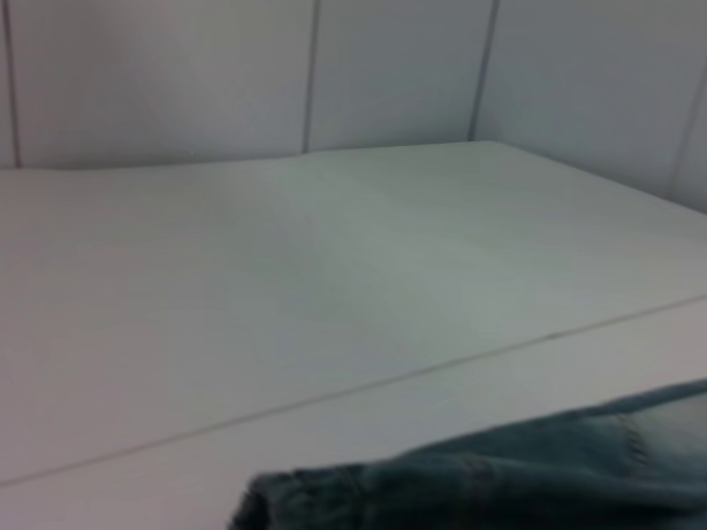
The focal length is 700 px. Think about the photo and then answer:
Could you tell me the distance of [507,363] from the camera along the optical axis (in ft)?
1.765

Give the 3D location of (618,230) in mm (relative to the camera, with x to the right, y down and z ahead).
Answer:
(324, -42, 868)

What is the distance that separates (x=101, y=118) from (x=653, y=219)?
28.30 inches

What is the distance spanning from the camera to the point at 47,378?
45.8 centimetres

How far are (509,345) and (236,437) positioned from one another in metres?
0.247

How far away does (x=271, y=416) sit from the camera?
0.442m

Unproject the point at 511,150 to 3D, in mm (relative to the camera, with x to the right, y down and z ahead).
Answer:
(274, -200, 1225)

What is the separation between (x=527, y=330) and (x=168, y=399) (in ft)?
0.994

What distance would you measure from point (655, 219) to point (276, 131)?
1.746 ft

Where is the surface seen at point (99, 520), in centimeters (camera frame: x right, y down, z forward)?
(-12.6, 12.7, 34.9)

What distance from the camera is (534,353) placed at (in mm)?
559

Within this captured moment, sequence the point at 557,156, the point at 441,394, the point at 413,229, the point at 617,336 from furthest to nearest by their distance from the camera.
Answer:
the point at 557,156, the point at 413,229, the point at 617,336, the point at 441,394

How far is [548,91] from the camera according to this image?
1.176m

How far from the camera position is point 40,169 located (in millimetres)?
866

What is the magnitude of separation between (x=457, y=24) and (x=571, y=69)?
0.196m

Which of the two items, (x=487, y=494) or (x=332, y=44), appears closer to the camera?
(x=487, y=494)

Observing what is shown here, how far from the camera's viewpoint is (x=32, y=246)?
2.134 ft

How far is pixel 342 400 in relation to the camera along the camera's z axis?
0.467 m

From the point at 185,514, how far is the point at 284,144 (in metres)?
0.750

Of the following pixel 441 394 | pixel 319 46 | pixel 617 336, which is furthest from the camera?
pixel 319 46

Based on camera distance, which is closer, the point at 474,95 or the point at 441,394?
the point at 441,394

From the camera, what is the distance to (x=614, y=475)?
1.359ft

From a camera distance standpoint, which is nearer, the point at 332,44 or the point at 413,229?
the point at 413,229
